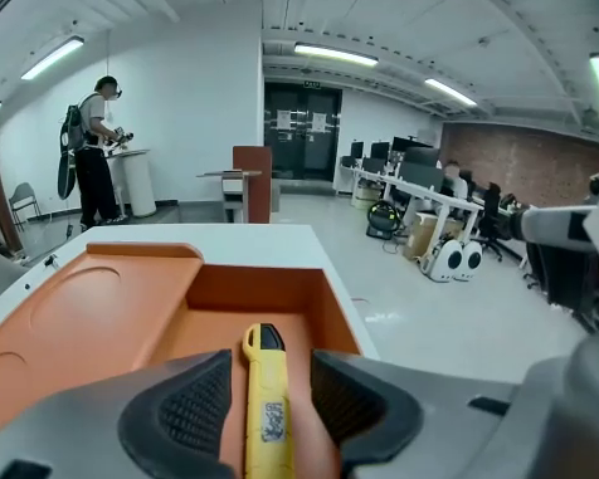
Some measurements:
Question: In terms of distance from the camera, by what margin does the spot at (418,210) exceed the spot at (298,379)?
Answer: 251.4 cm

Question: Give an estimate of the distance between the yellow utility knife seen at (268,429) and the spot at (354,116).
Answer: 540.8 cm

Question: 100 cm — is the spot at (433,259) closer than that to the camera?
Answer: no

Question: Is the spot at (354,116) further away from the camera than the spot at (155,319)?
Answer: yes

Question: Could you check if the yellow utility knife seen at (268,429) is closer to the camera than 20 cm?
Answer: yes

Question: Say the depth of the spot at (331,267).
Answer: 30.8 cm

